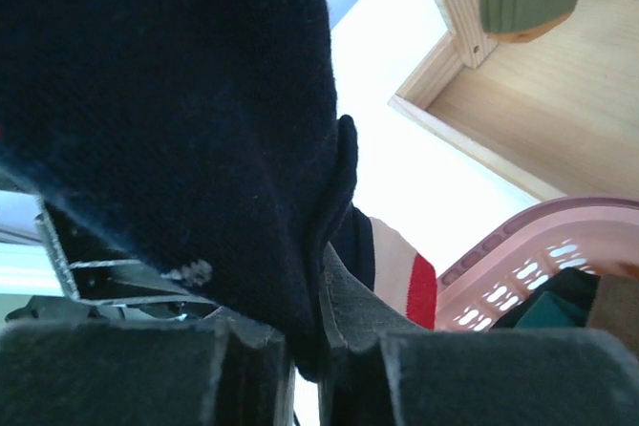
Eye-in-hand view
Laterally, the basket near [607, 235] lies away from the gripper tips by six inches to the right.
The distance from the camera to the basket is eight inches.
